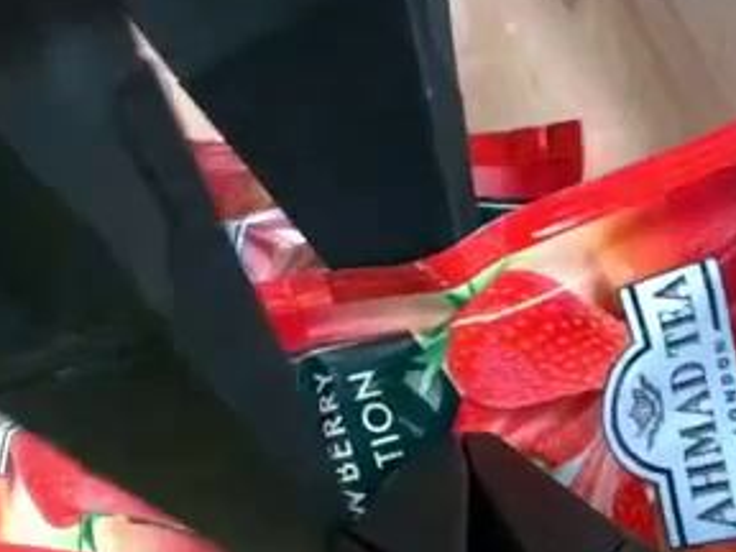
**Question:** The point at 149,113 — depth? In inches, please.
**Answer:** 2.2 inches

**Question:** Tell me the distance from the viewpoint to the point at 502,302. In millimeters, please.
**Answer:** 103 millimeters

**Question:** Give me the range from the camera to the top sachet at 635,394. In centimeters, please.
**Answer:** 9.4 centimeters

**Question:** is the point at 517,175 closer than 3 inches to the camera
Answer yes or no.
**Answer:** No

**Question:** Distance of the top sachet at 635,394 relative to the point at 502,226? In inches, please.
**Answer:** 1.0 inches

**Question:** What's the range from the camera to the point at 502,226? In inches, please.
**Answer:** 4.1 inches

